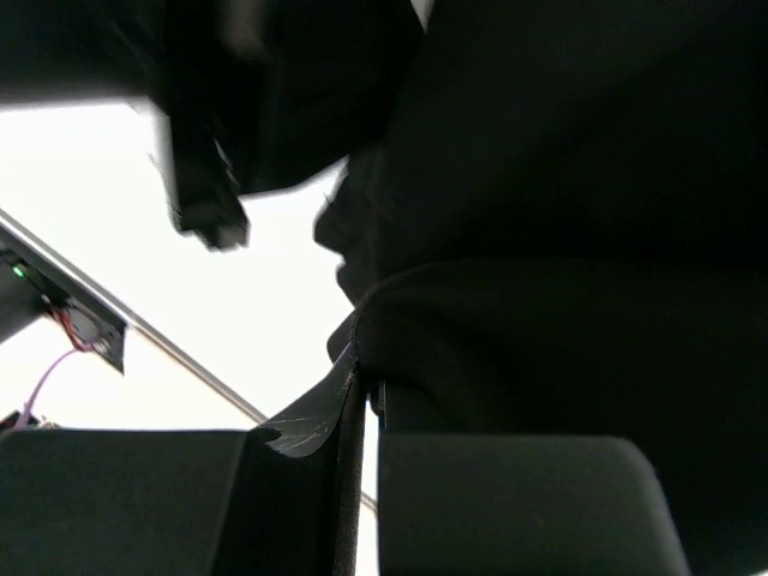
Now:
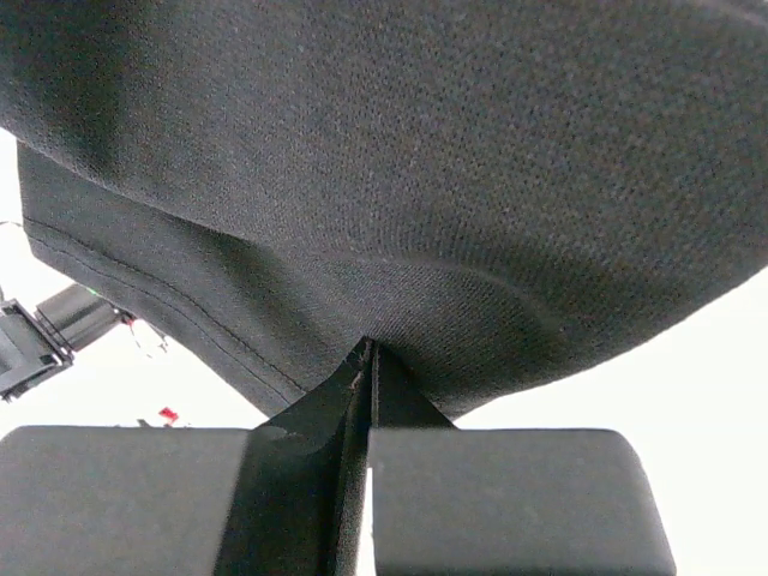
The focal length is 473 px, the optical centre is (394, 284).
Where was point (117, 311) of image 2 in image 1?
[45, 298]
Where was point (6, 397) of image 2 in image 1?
out of view
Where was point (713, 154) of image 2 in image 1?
out of view
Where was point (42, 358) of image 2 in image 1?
out of view
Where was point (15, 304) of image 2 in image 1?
out of view
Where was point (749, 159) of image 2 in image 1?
out of view
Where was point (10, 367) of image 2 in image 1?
out of view
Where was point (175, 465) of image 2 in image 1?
on the gripper
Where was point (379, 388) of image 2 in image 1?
on the gripper
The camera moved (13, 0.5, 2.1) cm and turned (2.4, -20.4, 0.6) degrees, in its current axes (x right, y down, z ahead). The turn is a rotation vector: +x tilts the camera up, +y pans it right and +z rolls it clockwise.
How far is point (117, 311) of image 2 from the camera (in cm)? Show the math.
Same point in image 1: (45, 298)
Lens distortion: small
Corrected for the turn = (45, 298) rotated by (-2.4, 20.4, -0.6) degrees = (258, 316)
Disparity in x = 258 - 117 = 141 px
Pixels from centre = 258 - 394 = -136 px
Depth = (focal length × move right - pixels from centre × move ahead) / disparity = (473 × 13 - (-136) × 2.1) / 141 = (6149 - (-285.6)) / 141 = 6434.6 / 141 = 45.6 cm
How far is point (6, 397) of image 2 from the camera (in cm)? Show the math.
Same point in image 1: out of view, so can't triangulate
Depth ≈ 39.5 cm
